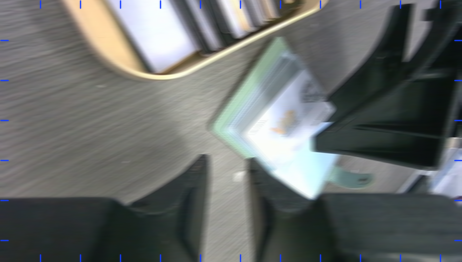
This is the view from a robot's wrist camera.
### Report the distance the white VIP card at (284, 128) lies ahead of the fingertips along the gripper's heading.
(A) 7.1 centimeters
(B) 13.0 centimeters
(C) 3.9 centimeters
A

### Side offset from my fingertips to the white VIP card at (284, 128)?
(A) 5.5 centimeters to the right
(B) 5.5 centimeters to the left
A

